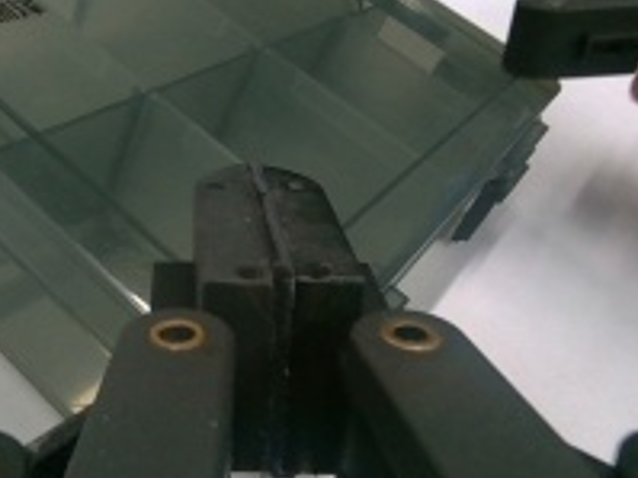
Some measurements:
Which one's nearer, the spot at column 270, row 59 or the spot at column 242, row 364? spot at column 242, row 364
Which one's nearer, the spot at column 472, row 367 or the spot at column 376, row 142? spot at column 472, row 367
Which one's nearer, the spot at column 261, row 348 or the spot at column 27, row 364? spot at column 261, row 348
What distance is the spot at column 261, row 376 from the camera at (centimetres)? 8.2
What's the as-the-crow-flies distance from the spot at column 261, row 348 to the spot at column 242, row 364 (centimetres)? 0.3
